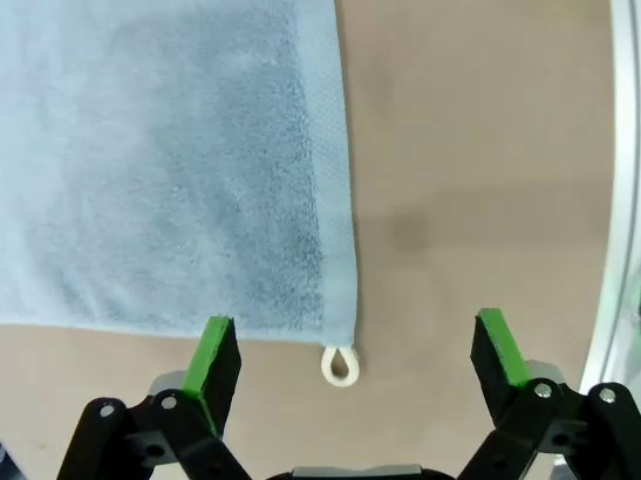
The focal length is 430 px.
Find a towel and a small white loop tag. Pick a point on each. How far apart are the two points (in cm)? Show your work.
Towel: at (164, 146), depth ≈ 20.7 cm
Small white loop tag: at (347, 351), depth ≈ 23.4 cm
Offset across the image ≈ 14.9 cm
Depth offset = 23.4 − 20.7 = 2.7 cm
Distance = √(offset across the image² + depth offset²) = √(14.9² + 2.7²) = 15.1 cm
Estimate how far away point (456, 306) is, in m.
0.224
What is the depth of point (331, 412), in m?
0.251
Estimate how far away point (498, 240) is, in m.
0.211
